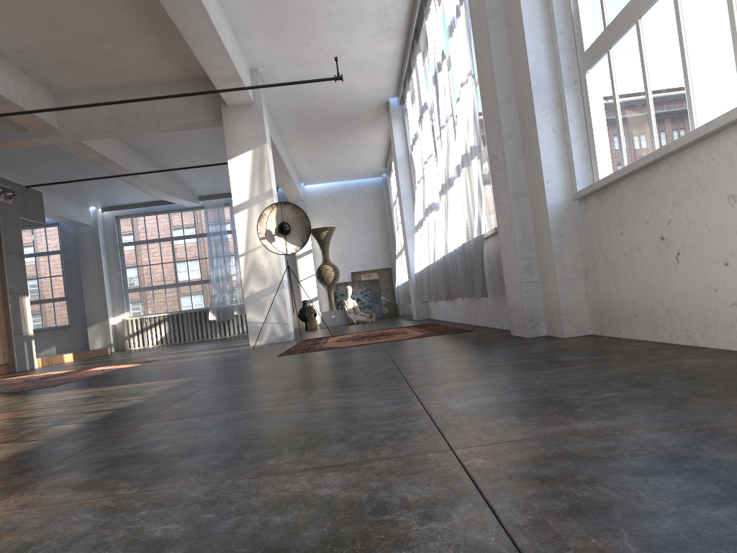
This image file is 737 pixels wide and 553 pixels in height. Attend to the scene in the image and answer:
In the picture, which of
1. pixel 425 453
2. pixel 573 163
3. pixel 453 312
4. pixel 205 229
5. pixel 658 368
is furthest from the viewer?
pixel 205 229

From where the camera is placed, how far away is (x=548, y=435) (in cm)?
144

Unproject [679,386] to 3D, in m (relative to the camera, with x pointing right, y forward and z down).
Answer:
(0.82, 1.84, 0.28)

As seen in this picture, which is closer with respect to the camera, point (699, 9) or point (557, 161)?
point (699, 9)

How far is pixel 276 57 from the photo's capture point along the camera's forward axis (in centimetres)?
893

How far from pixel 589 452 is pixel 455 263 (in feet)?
16.5

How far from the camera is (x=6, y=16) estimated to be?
692 centimetres

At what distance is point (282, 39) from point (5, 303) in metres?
6.62

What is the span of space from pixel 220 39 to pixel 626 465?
703 centimetres

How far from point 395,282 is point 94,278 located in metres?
8.23

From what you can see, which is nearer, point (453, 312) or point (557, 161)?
point (557, 161)

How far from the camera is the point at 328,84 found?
10.2m

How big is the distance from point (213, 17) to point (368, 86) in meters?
4.17

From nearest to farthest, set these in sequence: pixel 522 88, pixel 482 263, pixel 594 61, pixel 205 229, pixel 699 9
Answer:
pixel 699 9 → pixel 594 61 → pixel 522 88 → pixel 482 263 → pixel 205 229

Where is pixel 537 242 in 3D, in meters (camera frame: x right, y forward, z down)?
(0.94, 4.25, -0.32)

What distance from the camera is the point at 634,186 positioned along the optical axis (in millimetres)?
3110

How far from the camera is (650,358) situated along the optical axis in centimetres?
250

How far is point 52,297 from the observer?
17.6 m

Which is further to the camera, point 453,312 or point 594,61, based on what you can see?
point 453,312

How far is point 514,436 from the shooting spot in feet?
4.84

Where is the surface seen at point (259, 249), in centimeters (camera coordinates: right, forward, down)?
(-196, 918, -59)

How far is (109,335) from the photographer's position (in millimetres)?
17357

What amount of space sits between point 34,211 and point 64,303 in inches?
252
